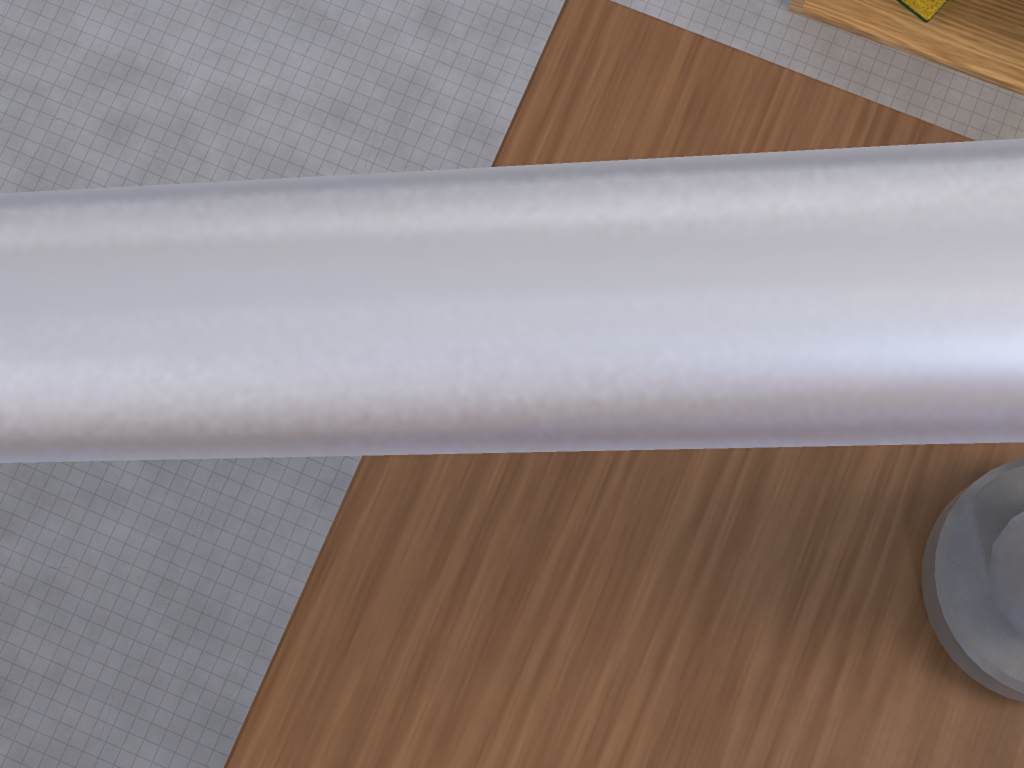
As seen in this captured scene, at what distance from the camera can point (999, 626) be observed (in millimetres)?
819

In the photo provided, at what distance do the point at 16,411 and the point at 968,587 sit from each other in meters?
0.530

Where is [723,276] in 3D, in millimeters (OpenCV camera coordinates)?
(45, -23, 375)

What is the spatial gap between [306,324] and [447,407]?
0.036 metres

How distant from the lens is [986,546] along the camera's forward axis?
82.8 cm

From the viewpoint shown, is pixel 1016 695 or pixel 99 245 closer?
pixel 99 245

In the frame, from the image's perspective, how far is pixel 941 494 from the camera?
0.869 metres

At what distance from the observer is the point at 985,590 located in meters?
0.823

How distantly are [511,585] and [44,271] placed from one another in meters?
0.478

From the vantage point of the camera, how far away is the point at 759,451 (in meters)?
0.874

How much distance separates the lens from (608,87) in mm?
919

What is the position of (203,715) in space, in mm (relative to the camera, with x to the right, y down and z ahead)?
(-296, 318, 1706)

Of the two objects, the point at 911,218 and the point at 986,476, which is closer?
the point at 911,218

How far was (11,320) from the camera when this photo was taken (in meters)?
0.407

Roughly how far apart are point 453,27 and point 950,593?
1187 millimetres

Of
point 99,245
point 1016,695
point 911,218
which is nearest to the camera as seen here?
point 911,218

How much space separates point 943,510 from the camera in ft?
2.827

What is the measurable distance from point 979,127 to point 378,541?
46.77 inches

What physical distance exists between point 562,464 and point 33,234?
1.583 feet

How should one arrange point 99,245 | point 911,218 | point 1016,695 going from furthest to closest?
point 1016,695 → point 99,245 → point 911,218

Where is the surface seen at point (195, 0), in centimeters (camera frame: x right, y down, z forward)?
(-33.5, -40.6, 188.4)

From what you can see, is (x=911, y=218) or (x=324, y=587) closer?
(x=911, y=218)

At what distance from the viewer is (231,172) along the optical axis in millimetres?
1838
